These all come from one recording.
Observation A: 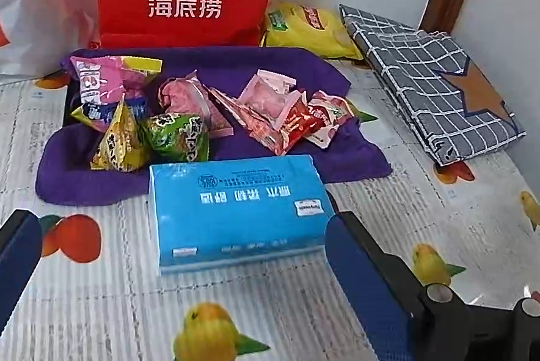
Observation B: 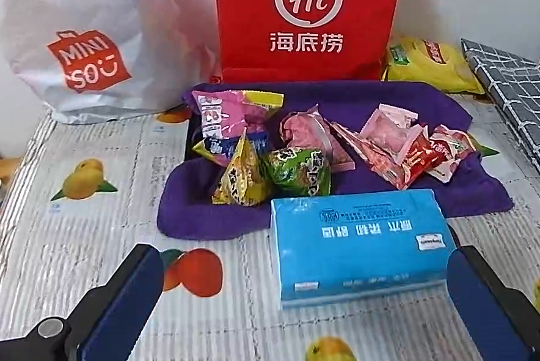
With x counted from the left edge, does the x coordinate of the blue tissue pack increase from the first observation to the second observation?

yes

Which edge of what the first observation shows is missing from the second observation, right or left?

right

